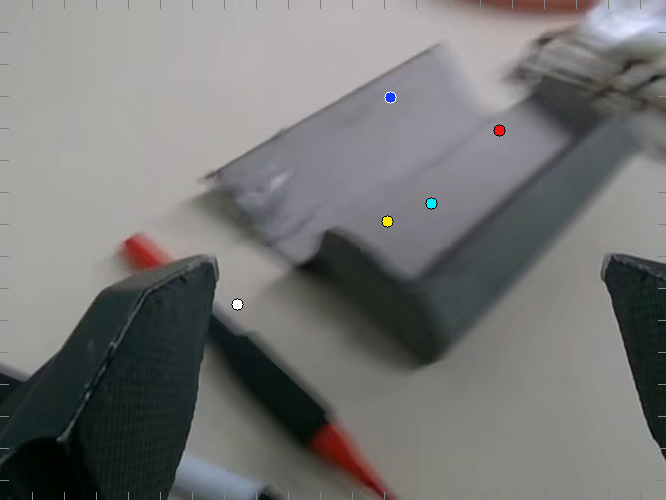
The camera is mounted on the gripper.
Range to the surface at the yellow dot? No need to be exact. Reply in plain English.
Seen from the camera, the surface at the yellow dot lies at a depth of 23 centimetres.

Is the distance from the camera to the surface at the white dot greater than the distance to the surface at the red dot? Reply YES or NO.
NO

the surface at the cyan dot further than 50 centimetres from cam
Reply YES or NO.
NO

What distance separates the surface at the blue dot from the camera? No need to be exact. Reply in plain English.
The surface at the blue dot sits 29 centimetres from the camera.

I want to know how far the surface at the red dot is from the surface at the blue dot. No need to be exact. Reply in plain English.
distance from the surface at the red dot to the surface at the blue dot is roughly 6 centimetres

